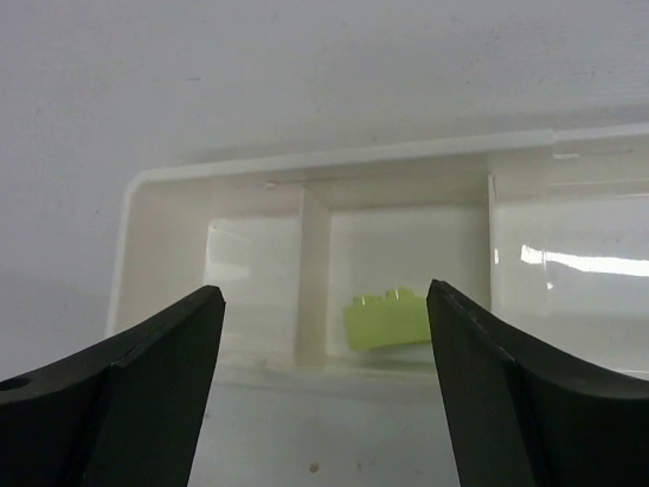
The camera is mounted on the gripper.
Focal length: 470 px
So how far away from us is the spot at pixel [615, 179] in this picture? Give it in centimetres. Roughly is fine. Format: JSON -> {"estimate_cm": 19}
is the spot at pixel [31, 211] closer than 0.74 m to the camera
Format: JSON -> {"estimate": true}
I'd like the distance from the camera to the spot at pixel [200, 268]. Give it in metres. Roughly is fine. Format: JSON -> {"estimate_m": 0.28}
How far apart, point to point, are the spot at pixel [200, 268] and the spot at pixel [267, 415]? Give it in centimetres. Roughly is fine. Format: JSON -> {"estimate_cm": 9}
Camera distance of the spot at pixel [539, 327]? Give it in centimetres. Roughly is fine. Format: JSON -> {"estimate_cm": 21}
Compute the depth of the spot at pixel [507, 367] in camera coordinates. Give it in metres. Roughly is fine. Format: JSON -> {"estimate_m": 0.08}
